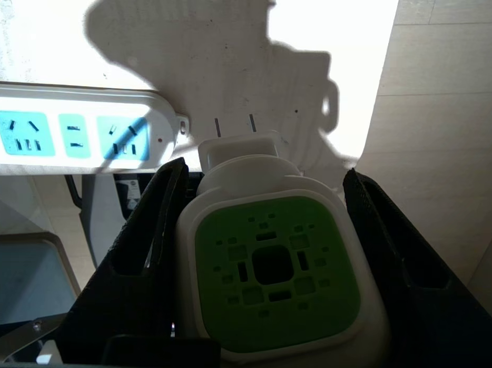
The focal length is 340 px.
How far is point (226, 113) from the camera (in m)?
0.267
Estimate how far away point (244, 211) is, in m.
0.090
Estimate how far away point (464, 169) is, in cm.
118.9
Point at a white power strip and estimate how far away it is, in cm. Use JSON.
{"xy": [7, 124], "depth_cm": 25.1}
